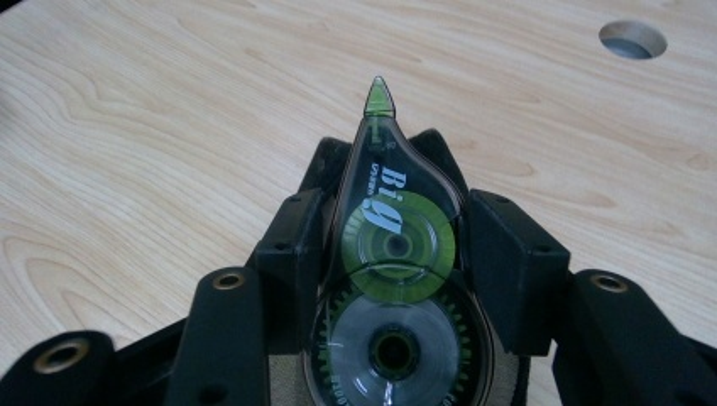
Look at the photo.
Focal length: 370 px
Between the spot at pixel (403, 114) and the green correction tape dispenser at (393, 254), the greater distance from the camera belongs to the spot at pixel (403, 114).
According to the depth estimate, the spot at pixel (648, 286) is 7.9 in from the camera.
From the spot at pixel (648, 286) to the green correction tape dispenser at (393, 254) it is 7.7 in.
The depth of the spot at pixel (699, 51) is 11.3 in.
